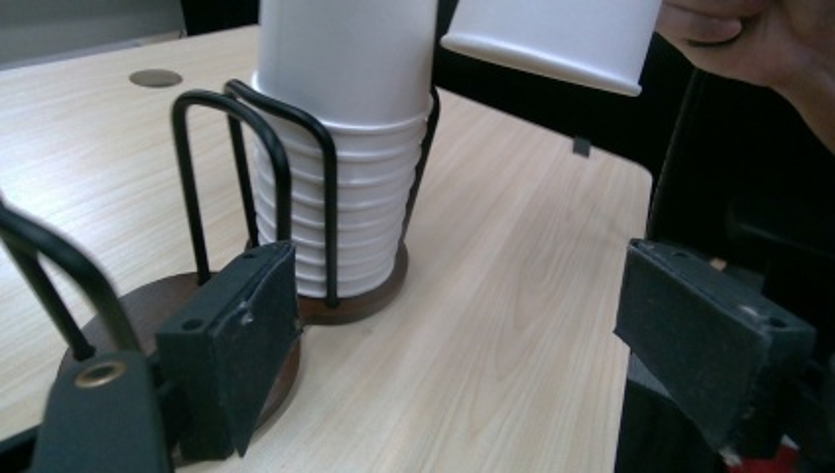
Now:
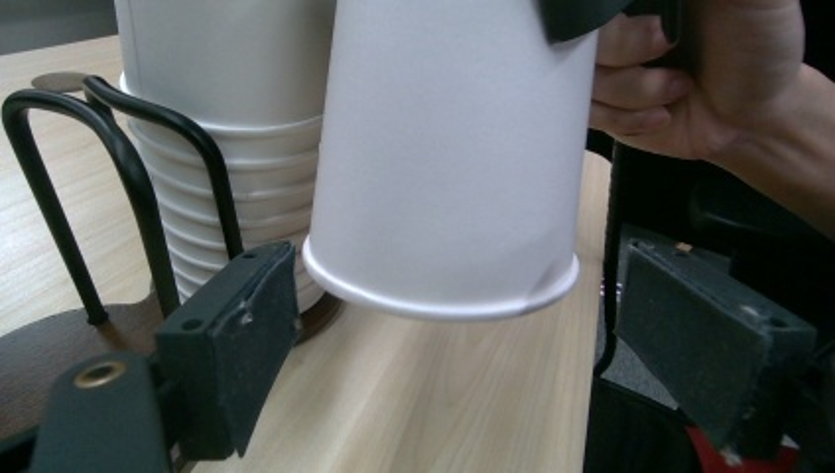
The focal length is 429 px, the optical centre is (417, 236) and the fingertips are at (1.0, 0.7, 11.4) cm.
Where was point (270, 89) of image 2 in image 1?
[382, 95]
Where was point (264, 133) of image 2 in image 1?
[373, 131]
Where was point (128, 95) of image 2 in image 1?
[264, 95]
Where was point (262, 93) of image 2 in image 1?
[376, 98]
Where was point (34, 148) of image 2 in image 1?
[186, 136]
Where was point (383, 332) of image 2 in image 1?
[442, 309]
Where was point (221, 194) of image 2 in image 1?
[330, 182]
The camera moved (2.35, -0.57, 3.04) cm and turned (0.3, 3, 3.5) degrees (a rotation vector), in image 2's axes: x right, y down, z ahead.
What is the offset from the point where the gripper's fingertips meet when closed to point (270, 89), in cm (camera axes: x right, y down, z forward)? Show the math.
In image 1: (382, 95)
Lens distortion: small
Corrected for the turn = (382, 95) rotated by (-0.3, -3, -3.5) degrees = (351, 100)
Disparity in x = 351 - 270 = 81 px
Pixels from centre = 351 - 417 = -66 px
Depth = (focal length * move right - pixels from centre * move ahead) / disparity = (429 * 2.35 - (-66) * 3.04) / 81 = (1008.15 - (-200.64)) / 81 = 1208.79 / 81 = 14.9 cm
Right of the camera = (x - centre x) * depth / focal length = (270 - 417) * 14.9 / 429 = -5.1 cm
Down from the camera = (y - centre y) * depth / focal length = (89 - 236) * 14.9 / 429 = -5.1 cm
From the fingertips = (right, down, depth) - fingertips = (-5.1, -5.1, 14.9) - (1.0, 0.7, 11.4) = (-6.1, -5.8, 3.5) cm
Is that point where the fingertips would close? no
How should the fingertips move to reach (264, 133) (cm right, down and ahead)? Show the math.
In image 1: (373, 131)
Lens distortion: small
Corrected for the turn = (373, 131) rotated by (-0.3, -3, -3.5) degrees = (344, 136)
Disparity in x = 344 - 264 = 80 px
Pixels from centre = 344 - 417 = -73 px
Depth = (focal length * move right - pixels from centre * move ahead) / disparity = (429 * 2.35 - (-73) * 3.04) / 80 = (1008.15 - (-221.92)) / 80 = 1230.07 / 80 = 15.4 cm
Right of the camera = (x - centre x) * depth / focal length = (264 - 417) * 15.4 / 429 = -5.5 cm
Down from the camera = (y - centre y) * depth / focal length = (133 - 236) * 15.4 / 429 = -3.7 cm
From the fingertips = (right, down, depth) - fingertips = (-5.5, -3.7, 15.4) - (1.0, 0.7, 11.4) = (-6.5, -4.4, 4.0) cm
Is that point where the fingertips would close? no
